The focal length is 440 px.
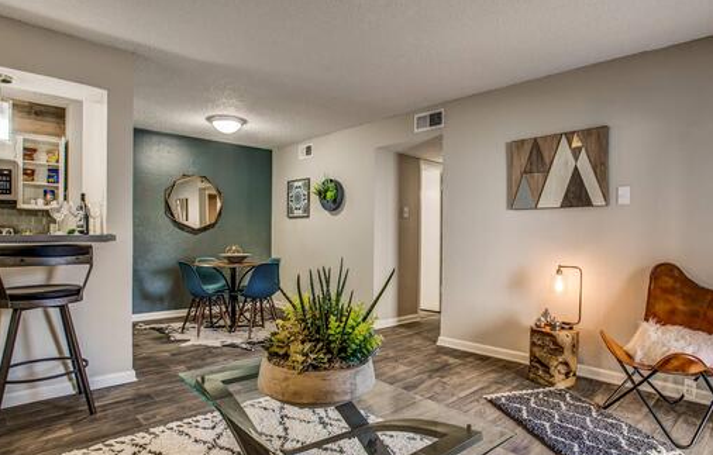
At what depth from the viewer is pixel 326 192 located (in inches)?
224

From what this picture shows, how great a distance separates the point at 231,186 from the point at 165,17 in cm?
376

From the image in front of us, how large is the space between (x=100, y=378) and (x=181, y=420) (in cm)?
98

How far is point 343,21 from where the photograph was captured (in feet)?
9.13

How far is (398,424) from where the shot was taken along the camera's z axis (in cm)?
152

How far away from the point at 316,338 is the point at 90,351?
7.58ft

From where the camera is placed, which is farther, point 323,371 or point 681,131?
point 681,131

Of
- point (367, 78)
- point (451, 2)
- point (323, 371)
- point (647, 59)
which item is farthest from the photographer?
point (367, 78)

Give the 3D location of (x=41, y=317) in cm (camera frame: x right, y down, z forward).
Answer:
(-202, 59, 298)

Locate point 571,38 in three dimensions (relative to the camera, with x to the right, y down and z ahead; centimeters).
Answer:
(144, -126, 286)

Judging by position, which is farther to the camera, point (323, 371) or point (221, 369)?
point (221, 369)

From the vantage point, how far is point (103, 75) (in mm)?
3237

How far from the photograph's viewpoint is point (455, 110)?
425 cm

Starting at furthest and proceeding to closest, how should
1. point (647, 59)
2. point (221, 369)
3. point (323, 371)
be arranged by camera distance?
point (647, 59) > point (221, 369) > point (323, 371)

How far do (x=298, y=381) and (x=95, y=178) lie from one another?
107 inches

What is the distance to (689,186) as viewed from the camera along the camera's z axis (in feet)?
9.14

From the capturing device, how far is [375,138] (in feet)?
16.9

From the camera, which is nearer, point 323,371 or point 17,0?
point 323,371

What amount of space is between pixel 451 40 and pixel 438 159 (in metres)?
3.02

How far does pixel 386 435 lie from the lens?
1481 mm

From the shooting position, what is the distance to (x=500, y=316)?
382cm

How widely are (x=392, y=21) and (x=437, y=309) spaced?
4.48 metres

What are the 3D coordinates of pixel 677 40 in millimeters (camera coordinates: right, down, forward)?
(2144, -1251, 2809)
